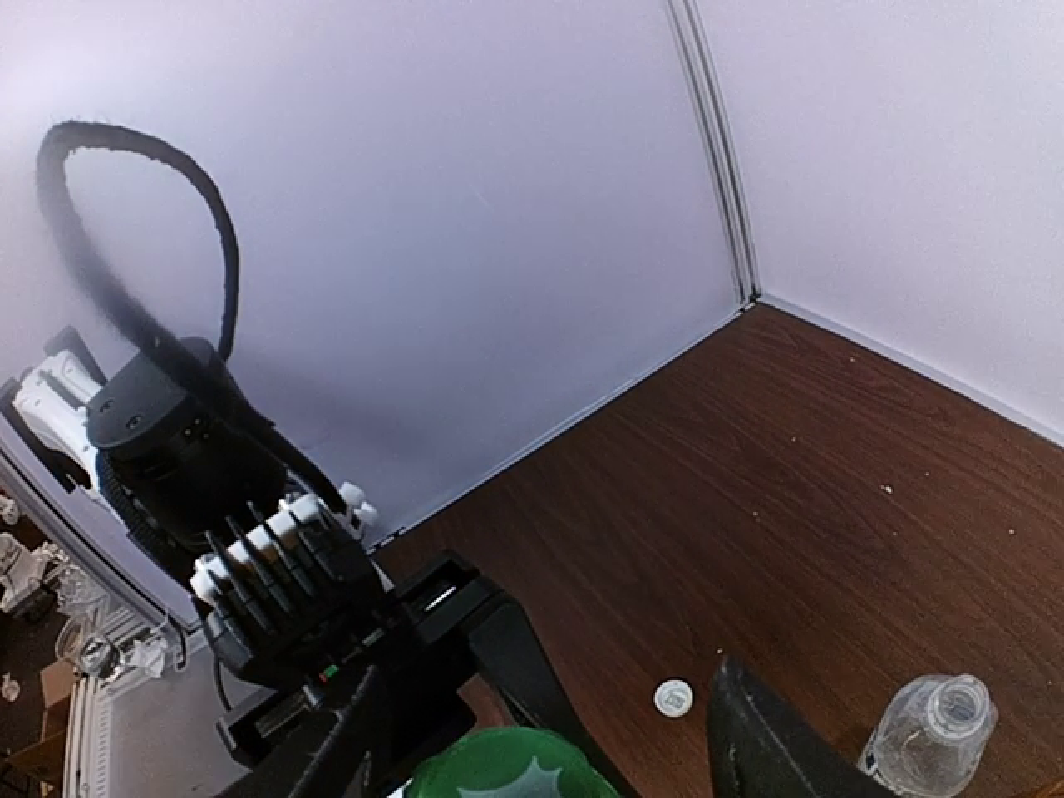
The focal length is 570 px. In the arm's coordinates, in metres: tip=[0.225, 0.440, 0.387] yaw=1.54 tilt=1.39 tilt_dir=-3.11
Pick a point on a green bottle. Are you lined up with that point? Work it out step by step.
Green bottle: at (496, 763)
Going straight down, the gripper lands at: (597, 748)
Gap right in the image ≈ -0.022 m
Gap up in the image ≈ -0.004 m
Image right, in the arm's axes = (cos(yaw), sin(yaw)) = (cos(1.54), sin(1.54)) = (0.031, 1.000)
Image up, in the arm's axes = (-sin(yaw), cos(yaw)) = (-1.000, 0.031)
Move = gap right × image right + gap up × image up = -0.022 × (0.031, 1.000) + (-0.004) × (-1.000, 0.031) = (0.003, -0.022) m
Target = tip + move = (0.225, 0.440) + (0.003, -0.022) = (0.228, 0.418) m
Distance to move = √(0.003² + (-0.022)²) = 0.022 m
Lined up (within 0.02 m)? 0.022 ≥ 0.02, so no
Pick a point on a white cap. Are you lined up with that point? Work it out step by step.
White cap: at (674, 697)
Going straight down, the gripper lands at: (597, 748)
Gap right in the image ≈ -0.019 m (measured in the arm's xy plane; from this camera angle, the point appears right of the landing spot)
Gap up in the image ≈ 0.152 m
Image right, in the arm's axes = (cos(yaw), sin(yaw)) = (cos(1.54), sin(1.54)) = (0.031, 1.000)
Image up, in the arm's axes = (-sin(yaw), cos(yaw)) = (-1.000, 0.031)
Move = gap right × image right + gap up × image up = -0.019 × (0.031, 1.000) + 0.152 × (-1.000, 0.031) = (-0.153, -0.014) m
Target = tip + move = (0.225, 0.440) + (-0.153, -0.014) = (0.072, 0.426) m
Distance to move = √((-0.153)² + (-0.014)²) = 0.154 m
Lined up (within 0.02 m)? 0.154 ≥ 0.02, so no
